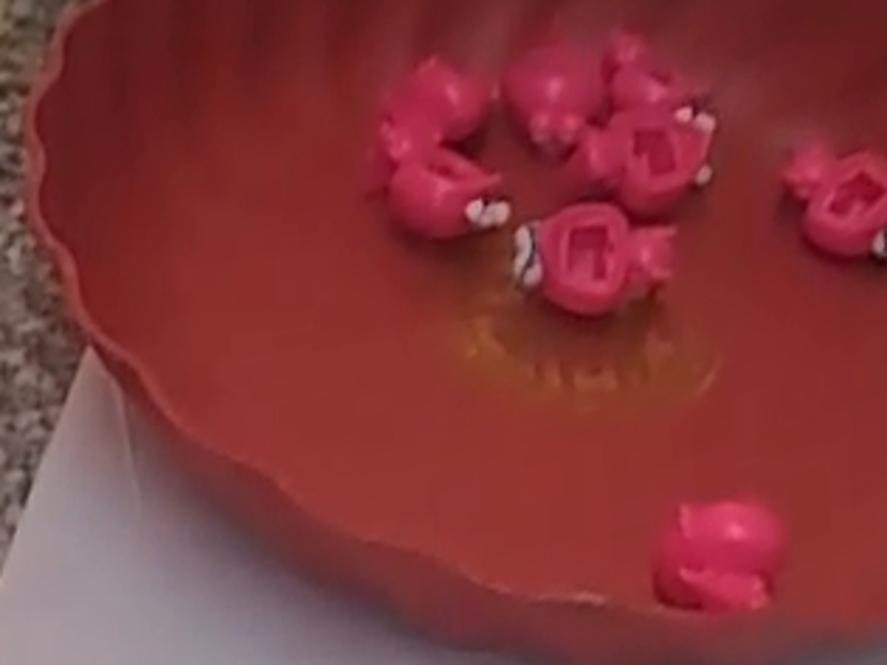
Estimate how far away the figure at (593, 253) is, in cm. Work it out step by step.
Edges: (513, 257), (674, 257)
Real size ≈ 3.8 cm
Apparent size = 674 - 513 = 161 px
Focal length ≈ 1790 px
Distance = focal length * real size / apparent size = 1790 * 3.8 / 161 = 42.2 cm
